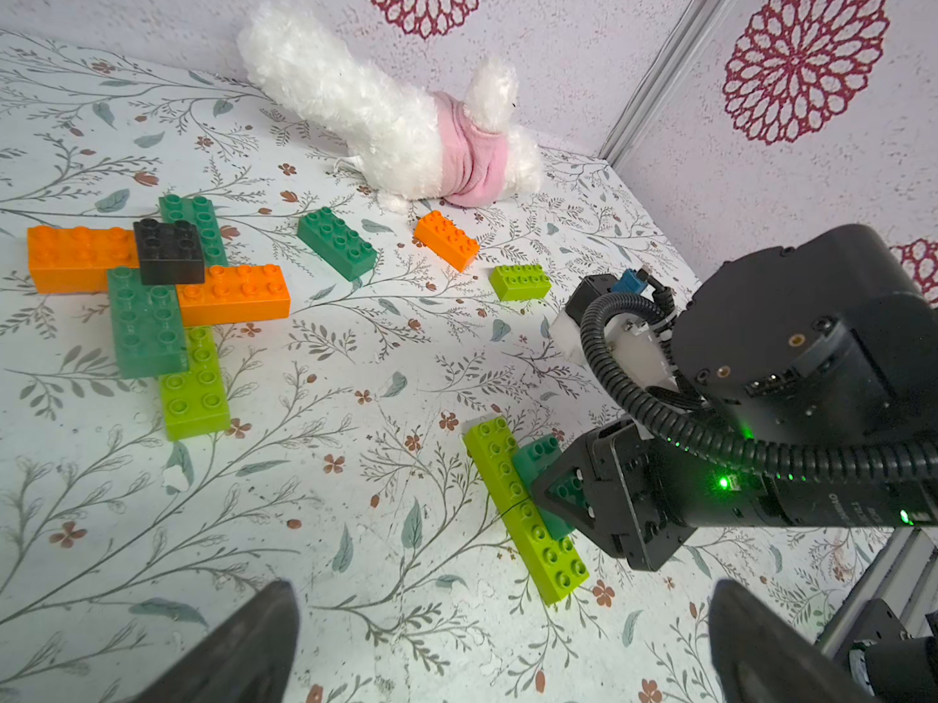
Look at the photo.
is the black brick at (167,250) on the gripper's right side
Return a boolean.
False
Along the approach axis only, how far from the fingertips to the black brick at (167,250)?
The forward offset of the black brick at (167,250) from the gripper's fingertips along the tool axis is 7.9 inches.
